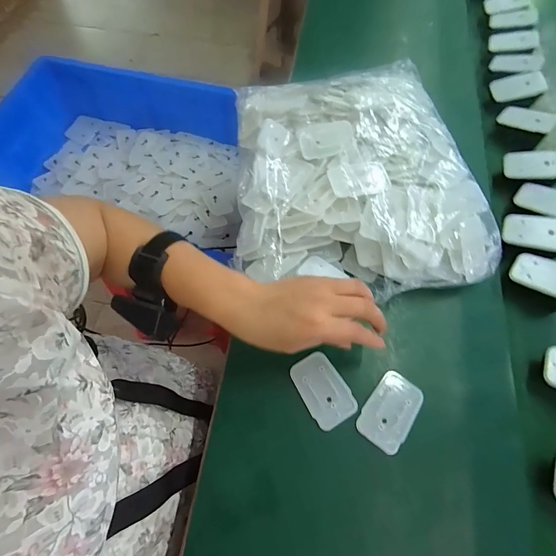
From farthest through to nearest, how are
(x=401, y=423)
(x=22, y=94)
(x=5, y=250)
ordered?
(x=22, y=94) → (x=401, y=423) → (x=5, y=250)

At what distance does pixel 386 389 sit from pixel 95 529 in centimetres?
26.3

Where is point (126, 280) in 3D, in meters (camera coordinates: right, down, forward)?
(-0.151, 0.002, 0.329)

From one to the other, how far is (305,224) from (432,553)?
33.3cm

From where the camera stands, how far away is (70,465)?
19.3 cm

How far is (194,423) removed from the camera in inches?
15.53

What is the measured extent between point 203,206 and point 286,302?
16.03 inches

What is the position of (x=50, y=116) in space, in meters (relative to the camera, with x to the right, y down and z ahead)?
(-0.500, -0.355, 0.723)

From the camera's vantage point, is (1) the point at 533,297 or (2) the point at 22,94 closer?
(1) the point at 533,297

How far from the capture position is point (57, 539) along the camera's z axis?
19.5cm

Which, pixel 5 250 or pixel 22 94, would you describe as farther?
pixel 22 94

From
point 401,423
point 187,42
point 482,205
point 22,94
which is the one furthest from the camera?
point 187,42

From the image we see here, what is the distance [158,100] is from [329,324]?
0.682 metres

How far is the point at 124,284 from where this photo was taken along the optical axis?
1.088 ft

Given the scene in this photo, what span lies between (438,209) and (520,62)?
346 mm

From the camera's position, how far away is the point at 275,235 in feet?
1.272

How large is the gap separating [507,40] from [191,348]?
2.381 ft

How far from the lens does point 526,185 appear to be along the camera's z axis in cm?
41.3

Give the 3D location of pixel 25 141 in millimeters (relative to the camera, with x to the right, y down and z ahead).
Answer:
(-573, -309, 747)

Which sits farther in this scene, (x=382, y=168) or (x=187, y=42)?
(x=187, y=42)

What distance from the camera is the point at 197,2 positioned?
166.1cm

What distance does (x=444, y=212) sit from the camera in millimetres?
338

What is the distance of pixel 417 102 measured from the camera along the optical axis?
0.433 meters
